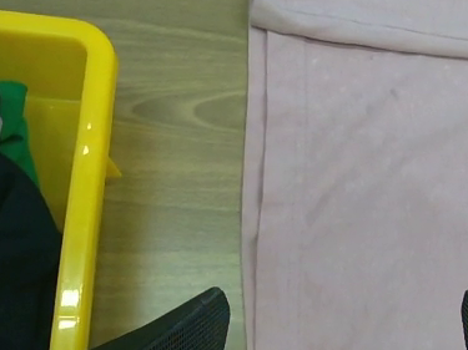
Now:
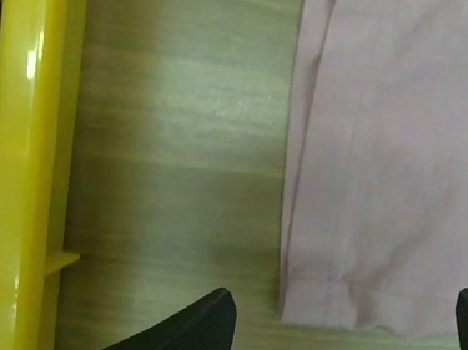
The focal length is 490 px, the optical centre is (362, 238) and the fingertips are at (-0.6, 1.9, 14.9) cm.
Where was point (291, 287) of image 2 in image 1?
out of view
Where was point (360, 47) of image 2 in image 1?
[283, 225]
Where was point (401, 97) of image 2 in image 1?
[317, 251]
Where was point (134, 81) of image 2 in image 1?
[132, 272]
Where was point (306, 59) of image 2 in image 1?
[248, 238]
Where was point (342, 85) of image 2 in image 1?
[275, 250]
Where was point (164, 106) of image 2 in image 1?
[154, 285]
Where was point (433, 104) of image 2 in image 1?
[340, 251]
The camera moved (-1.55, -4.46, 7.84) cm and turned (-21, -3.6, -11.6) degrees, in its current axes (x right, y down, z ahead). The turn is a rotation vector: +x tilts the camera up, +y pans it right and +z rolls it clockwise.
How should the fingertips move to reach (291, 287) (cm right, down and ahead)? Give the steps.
In image 1: out of view, so can't triangulate
Depth ≈ 21.2 cm
Right of the camera = (x - centre x) * depth / focal length = (291 - 362) * 21.2 / 490 = -3.1 cm
Down from the camera = (y - centre y) * depth / focal length = (287 - 238) * 21.2 / 490 = 2.1 cm
Offset = (right, down, depth) - fingertips = (-3.1, 2.1, 21.2) - (-0.6, 1.9, 14.9) = (-2.5, 0.2, 6.3) cm
Between the fingers? no
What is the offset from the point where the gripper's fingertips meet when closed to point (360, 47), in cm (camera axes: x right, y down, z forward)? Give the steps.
In image 1: (283, 225)
Lens distortion: small
With the camera's turn undone = (283, 225) rotated by (21, 3.6, 11.6) degrees = (333, 23)
Parallax in x = 333 - 360 = -27 px
Pixels from centre = 333 - 362 = -29 px
Depth = (focal length * move right - pixels from centre * move ahead) / parallax = (490 * (-1.55) - (-29) * 7.84) / (-27) = (-759.5 - (-227.36)) / (-27) = -532.14 / (-27) = 19.7 cm
Right of the camera = (x - centre x) * depth / focal length = (360 - 362) * 19.7 / 490 = -0.1 cm
Down from the camera = (y - centre y) * depth / focal length = (47 - 238) * 19.7 / 490 = -7.7 cm
Offset = (right, down, depth) - fingertips = (-0.1, -7.7, 19.7) - (-0.6, 1.9, 14.9) = (0.5, -9.6, 4.8) cm
Between the fingers? no
